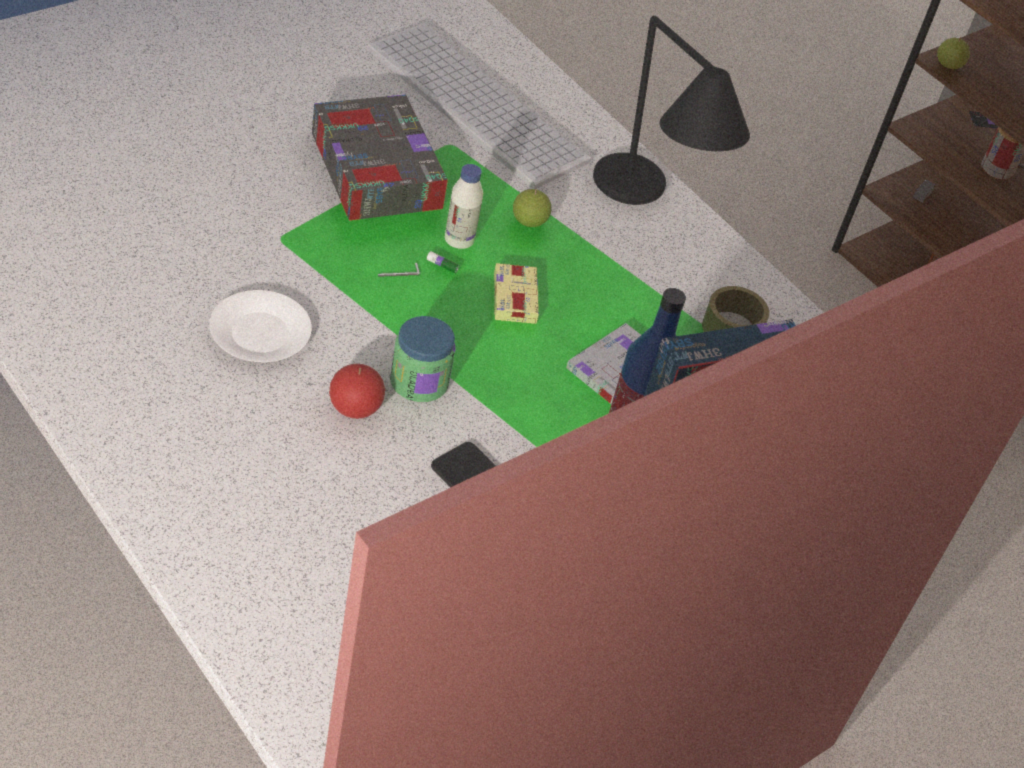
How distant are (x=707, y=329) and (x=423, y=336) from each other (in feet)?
1.56

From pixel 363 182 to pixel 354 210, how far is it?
4.7 centimetres

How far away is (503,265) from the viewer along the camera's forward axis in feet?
8.17

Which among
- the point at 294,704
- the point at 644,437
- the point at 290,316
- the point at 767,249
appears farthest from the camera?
the point at 767,249

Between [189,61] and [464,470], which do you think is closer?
[464,470]

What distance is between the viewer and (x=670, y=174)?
2.74 meters

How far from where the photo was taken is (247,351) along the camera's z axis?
2.31 m

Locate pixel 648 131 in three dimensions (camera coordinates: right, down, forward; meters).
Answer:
(0.345, -0.639, 4.138)

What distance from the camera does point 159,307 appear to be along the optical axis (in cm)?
235.0

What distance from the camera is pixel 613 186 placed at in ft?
8.75

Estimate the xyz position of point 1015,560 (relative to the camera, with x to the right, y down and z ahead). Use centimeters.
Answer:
(103.1, 36.2, 334.9)

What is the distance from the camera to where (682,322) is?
8.197 feet

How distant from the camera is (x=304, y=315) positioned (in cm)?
236.0

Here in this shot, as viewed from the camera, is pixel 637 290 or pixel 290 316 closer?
pixel 290 316

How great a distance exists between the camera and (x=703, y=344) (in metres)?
2.05

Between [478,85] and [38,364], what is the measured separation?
94.5 cm

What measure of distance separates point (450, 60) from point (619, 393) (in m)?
0.89
